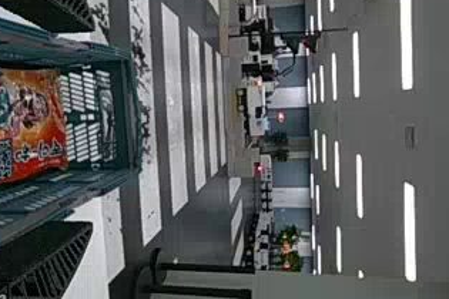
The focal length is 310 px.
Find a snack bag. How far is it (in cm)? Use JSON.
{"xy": [17, 126], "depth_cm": 41.2}
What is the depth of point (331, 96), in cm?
883.9
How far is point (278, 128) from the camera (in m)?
14.507
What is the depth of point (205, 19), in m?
5.121
